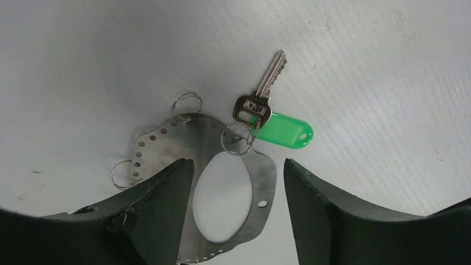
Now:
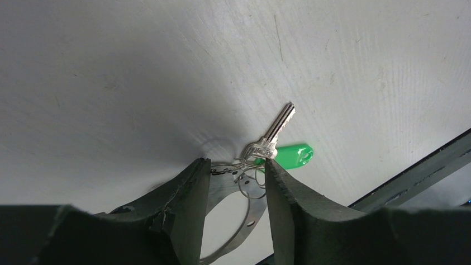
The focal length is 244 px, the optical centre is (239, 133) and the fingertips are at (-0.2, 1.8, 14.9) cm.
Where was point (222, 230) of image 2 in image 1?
[233, 210]
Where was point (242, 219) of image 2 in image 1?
[250, 197]
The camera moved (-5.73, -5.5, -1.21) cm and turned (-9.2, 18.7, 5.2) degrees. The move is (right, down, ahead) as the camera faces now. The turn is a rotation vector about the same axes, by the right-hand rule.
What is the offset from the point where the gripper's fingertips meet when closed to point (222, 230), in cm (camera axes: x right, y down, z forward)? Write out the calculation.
In image 1: (233, 210)
Lens distortion: small
Corrected for the turn = (233, 210) rotated by (9.2, -18.7, -5.2) degrees = (157, 176)
Shift in x = 157 - 222 = -65 px
Pixels from centre = 157 - 239 = -82 px
Depth = (focal length * move right - pixels from centre * move ahead) / shift = (244 * (-5.73) - (-82) * (-1.21)) / (-65) = (-1398.12 - 99.22) / (-65) = -1497.34 / (-65) = 23.0 cm
Right of the camera = (x - centre x) * depth / focal length = (222 - 239) * 23.0 / 244 = -1.6 cm
Down from the camera = (y - centre y) * depth / focal length = (230 - 133) * 23.0 / 244 = 9.1 cm
Offset = (right, down, depth) - fingertips = (-1.6, 9.1, 23.0) - (-0.2, 1.8, 14.9) = (-1.4, 7.3, 8.1) cm
If I closed now, would that point be between the fingertips? no
